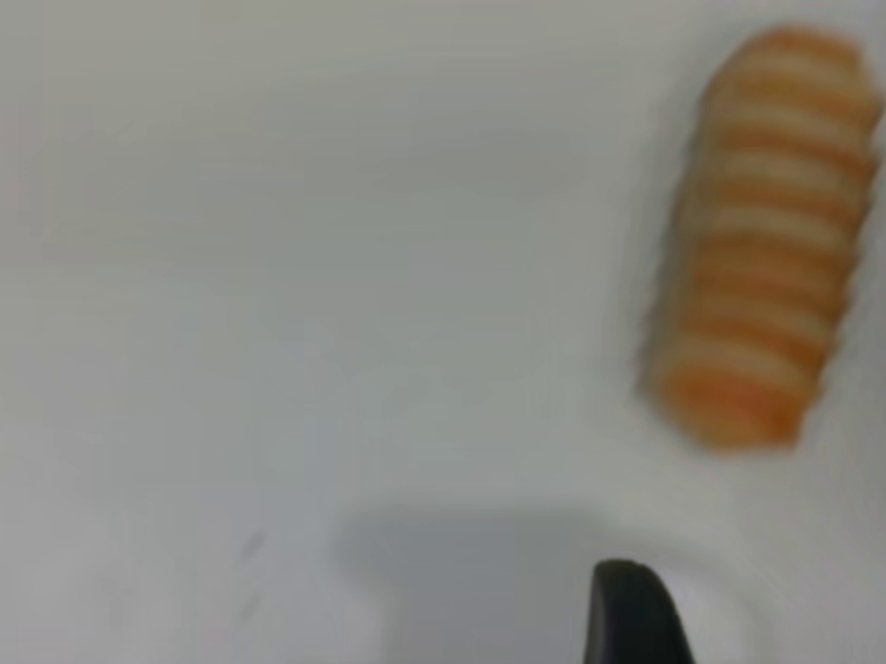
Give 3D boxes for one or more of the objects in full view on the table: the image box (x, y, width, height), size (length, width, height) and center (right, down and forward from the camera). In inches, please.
orange striped sushi toy: [644, 26, 240, 422], [5.9, 2.4, 1.7], [4.4, -1.2, 14.3] in

